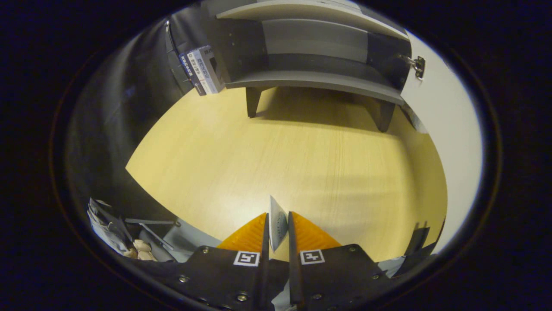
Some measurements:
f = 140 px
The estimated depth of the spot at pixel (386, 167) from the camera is 22.3 cm.
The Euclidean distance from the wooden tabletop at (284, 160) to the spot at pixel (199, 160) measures 19.2 cm.
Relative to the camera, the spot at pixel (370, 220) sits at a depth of 17.8 cm.
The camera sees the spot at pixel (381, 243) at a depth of 15.0 cm.
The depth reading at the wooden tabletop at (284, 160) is 25.9 cm.
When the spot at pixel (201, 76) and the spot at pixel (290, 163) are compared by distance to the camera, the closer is the spot at pixel (290, 163).
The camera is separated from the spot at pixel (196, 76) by 37.7 cm.
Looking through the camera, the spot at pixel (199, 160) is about 28.6 cm away.
